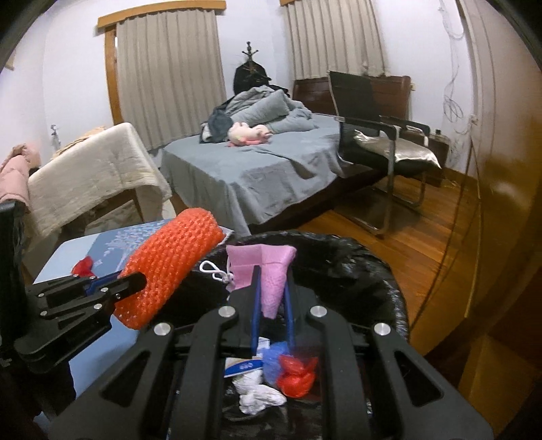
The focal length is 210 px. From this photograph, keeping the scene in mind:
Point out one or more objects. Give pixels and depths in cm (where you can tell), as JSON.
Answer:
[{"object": "black bag", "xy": [356, 264], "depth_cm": 26.2}, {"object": "grey bed", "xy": [257, 172], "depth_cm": 91.3}, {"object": "black chair", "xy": [354, 97], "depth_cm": 105.5}, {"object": "net", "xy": [169, 261]}, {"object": "blanket-draped chair", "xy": [91, 169]}, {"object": "folded pink face mask", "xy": [268, 267]}]

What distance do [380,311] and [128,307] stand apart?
0.270m

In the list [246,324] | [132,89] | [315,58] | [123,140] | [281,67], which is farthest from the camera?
[281,67]

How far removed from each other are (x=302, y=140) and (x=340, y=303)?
1111 mm

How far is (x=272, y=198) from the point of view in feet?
3.295

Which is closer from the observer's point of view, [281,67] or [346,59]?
[346,59]

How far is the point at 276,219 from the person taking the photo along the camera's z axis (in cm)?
107.9

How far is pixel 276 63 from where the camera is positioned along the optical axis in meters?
2.653

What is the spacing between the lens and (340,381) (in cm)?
4.5

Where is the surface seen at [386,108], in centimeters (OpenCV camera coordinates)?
(124.1, -122.6, 175.0)

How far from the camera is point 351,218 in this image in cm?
122.1

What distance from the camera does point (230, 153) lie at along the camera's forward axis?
108.1cm

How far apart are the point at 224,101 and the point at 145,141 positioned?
4.092 ft

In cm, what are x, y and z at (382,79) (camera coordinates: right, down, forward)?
(120.9, -155.5, 161.9)

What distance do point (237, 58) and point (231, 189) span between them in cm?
277.3

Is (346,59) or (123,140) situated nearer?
(123,140)

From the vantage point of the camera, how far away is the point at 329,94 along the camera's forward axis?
2270 mm

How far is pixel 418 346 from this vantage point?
1.711 ft
